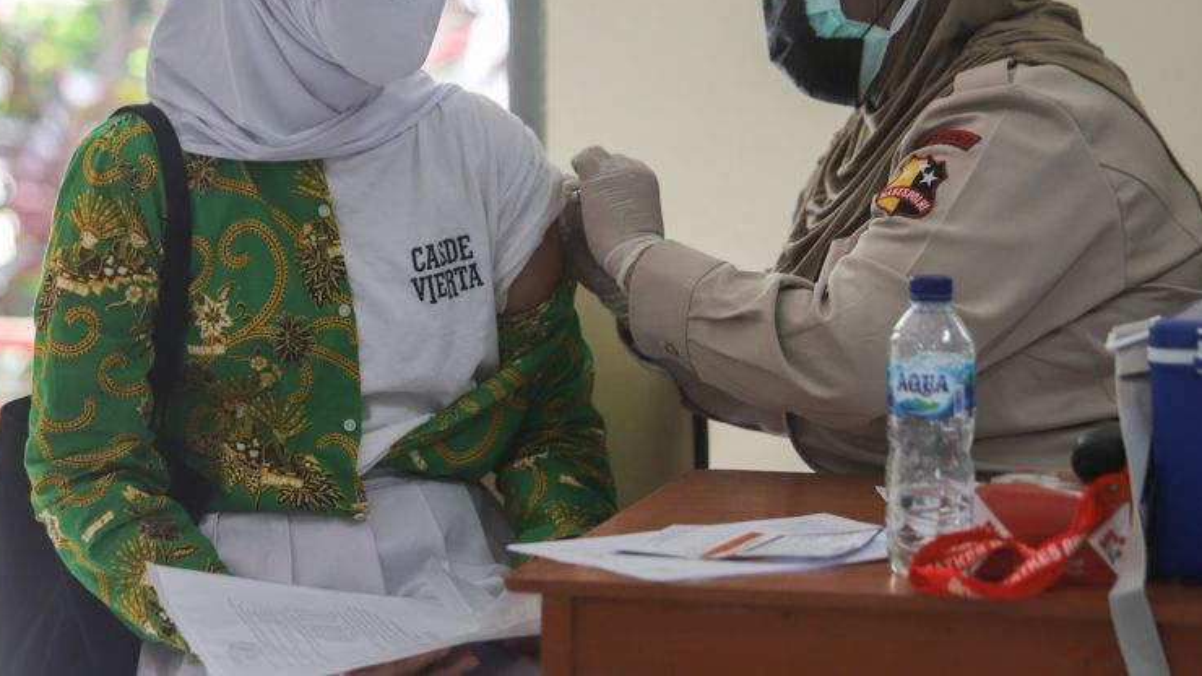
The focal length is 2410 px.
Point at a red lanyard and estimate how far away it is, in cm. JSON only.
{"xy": [1009, 554], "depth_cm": 159.5}
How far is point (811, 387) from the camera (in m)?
1.944
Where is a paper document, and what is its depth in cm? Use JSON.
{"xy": [725, 548], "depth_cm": 167.7}
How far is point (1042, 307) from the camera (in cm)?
194.6
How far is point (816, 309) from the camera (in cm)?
195.5
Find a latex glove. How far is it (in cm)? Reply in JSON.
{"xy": [618, 208], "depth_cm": 210.8}
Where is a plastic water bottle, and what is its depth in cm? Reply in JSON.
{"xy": [929, 420], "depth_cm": 162.7}
